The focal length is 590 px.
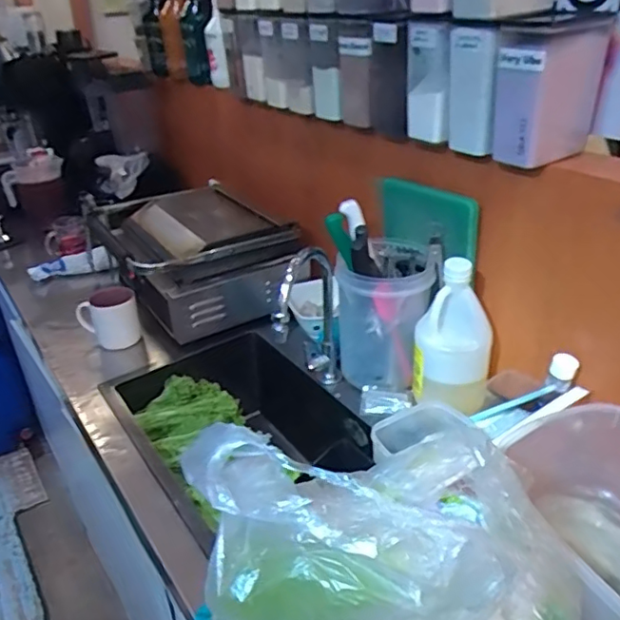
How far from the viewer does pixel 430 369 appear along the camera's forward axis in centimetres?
90.2

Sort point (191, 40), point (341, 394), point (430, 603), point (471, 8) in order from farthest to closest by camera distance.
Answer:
point (191, 40) → point (341, 394) → point (471, 8) → point (430, 603)

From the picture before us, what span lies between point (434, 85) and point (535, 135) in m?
0.20

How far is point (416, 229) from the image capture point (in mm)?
947

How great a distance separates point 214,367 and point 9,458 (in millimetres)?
1158

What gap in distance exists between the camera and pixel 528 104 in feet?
2.43

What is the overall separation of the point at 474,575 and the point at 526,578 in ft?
0.54

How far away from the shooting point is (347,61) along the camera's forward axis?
100.7cm

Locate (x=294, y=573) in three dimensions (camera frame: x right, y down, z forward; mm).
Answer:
(-10, 171, 381)

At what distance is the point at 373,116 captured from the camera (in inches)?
41.47

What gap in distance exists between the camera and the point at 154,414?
105.5 cm

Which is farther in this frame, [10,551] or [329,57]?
[10,551]

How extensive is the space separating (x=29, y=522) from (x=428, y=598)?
166.7cm

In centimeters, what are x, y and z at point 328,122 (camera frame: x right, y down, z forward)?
(3.5, -35.9, 112.4)

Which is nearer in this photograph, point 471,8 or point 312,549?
point 312,549

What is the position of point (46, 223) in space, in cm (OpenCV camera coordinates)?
(-67.4, -22.0, 150.0)

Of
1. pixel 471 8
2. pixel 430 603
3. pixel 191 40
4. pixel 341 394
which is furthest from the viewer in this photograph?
pixel 191 40

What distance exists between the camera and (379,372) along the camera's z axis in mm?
973

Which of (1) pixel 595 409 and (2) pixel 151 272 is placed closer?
(1) pixel 595 409

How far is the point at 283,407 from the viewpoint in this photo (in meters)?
1.23

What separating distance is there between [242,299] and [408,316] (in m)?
0.36

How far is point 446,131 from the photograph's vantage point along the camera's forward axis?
0.88 m

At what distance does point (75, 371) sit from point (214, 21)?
90.4 cm
